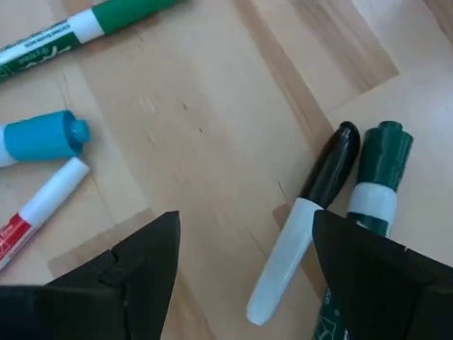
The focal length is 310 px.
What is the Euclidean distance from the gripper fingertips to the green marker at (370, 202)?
Distance is 1.9 in.

